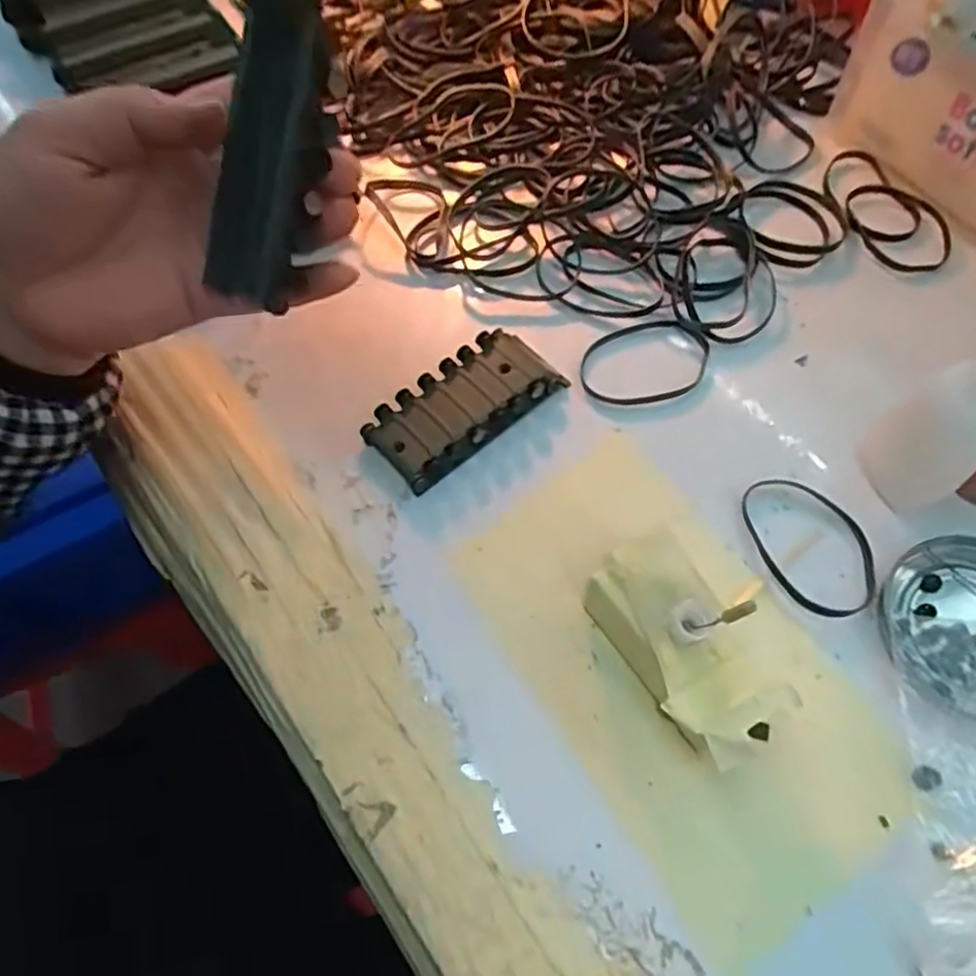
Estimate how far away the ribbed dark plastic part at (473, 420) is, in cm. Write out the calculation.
Edge pixels: (387, 461), (535, 351)
Real size ~ 8.9 cm
Apparent size = sqrt((535 - 387)**2 + (461 - 351)**2) = 184 px
Focal length ~ 680 px
Depth = focal length * real size / apparent size = 680 * 8.9 / 184 = 32.9 cm
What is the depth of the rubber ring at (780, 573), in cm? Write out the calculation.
Edge pixels: (763, 479), (855, 616)
Real size ~ 7.3 cm
Apparent size = sqrt((855 - 763)**2 + (616 - 479)**2) = 165 px
Depth = focal length * real size / apparent size = 680 * 7.3 / 165 = 30.1 cm
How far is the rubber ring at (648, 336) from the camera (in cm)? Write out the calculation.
Edge pixels: (579, 381), (710, 348)
Real size ~ 6.8 cm
Apparent size = sqrt((710 - 579)**2 + (381 - 348)**2) = 135 px
Depth = focal length * real size / apparent size = 680 * 6.8 / 135 = 34.3 cm
